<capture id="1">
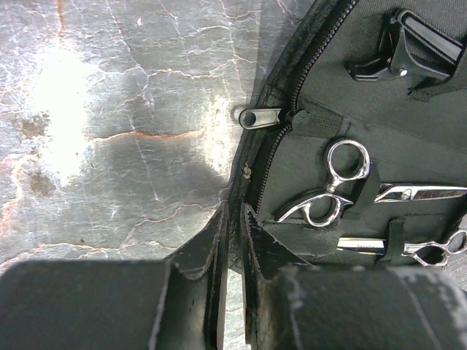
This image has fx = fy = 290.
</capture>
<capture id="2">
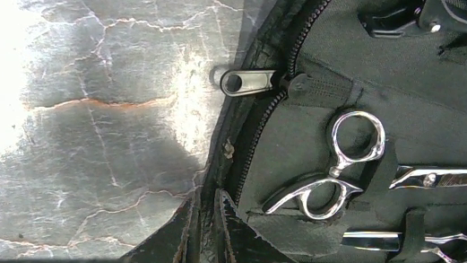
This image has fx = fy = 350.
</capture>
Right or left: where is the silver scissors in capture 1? Right.
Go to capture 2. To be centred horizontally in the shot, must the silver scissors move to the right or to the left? Left.
